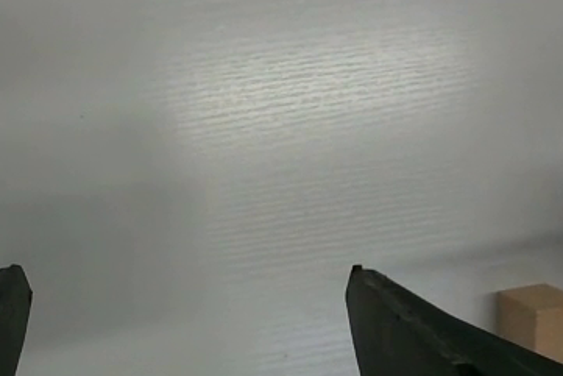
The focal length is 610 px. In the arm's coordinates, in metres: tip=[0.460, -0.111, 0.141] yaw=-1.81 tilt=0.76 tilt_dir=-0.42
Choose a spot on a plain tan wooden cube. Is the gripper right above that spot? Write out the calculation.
Plain tan wooden cube: pixel (543, 319)
Spot straight below the gripper: (147, 211)
Offset right in the image: about 0.184 m
Offset up in the image: about -0.054 m
Image right, in the arm's axes = (cos(yaw), sin(yaw)) = (cos(-1.81), sin(-1.81)) = (-0.237, -0.972)
Image up, in the arm's axes = (-sin(yaw), cos(yaw)) = (0.972, -0.237)
Move = offset right * image right + offset up * image up = 0.184 * (-0.237, -0.972) + (-0.054) * (0.972, -0.237) = (-0.096, -0.166) m
Target = tip + move = (0.460, -0.111) + (-0.096, -0.166) = (0.364, -0.277) m
Distance to move = sqrt((-0.096)^2 + (-0.166)^2) = 0.192 m
Lined up (within 0.02 m)? 0.192 >= 0.02, so no
